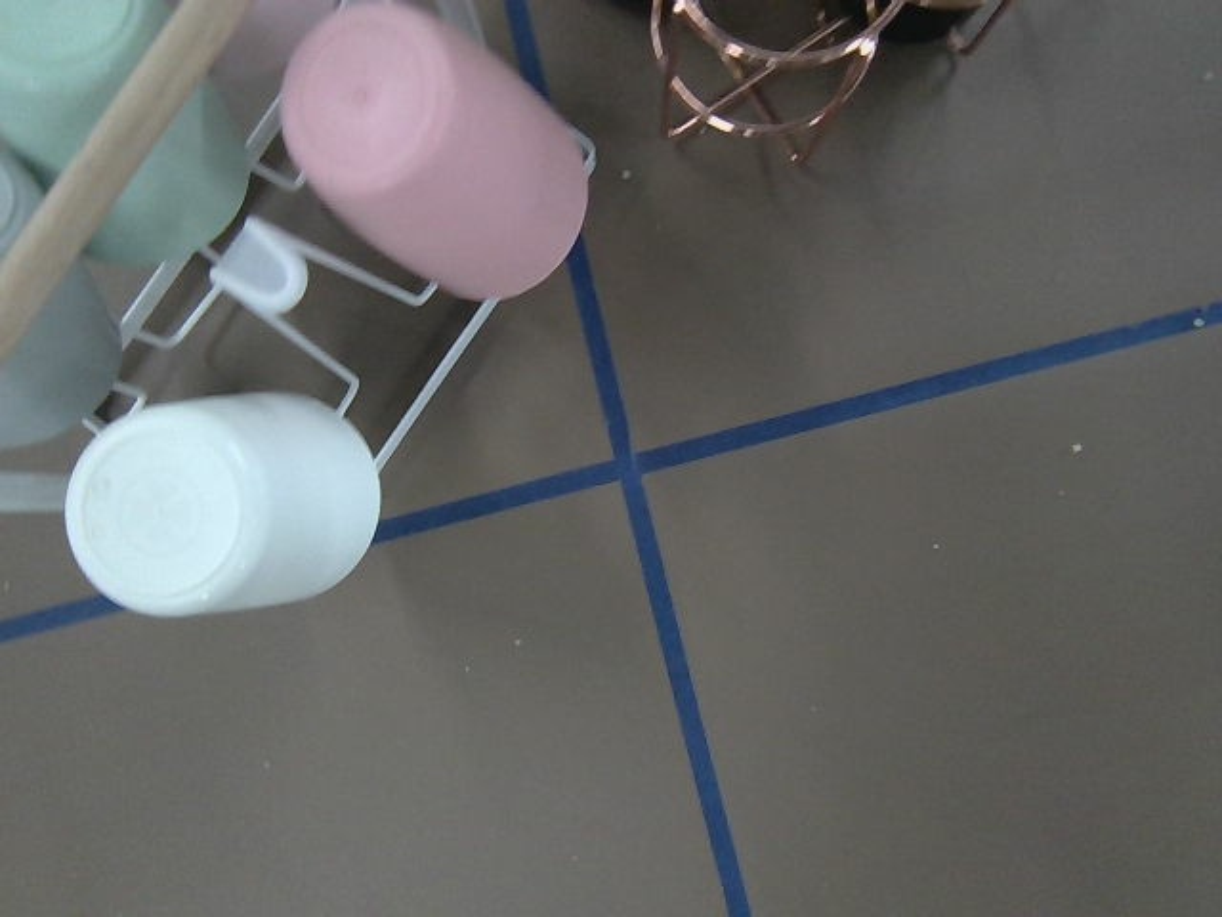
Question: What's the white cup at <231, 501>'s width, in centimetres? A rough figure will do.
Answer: 6 centimetres

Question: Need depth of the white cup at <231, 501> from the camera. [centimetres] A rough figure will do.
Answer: 25 centimetres

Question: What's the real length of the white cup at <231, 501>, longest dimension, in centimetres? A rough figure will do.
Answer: 10 centimetres

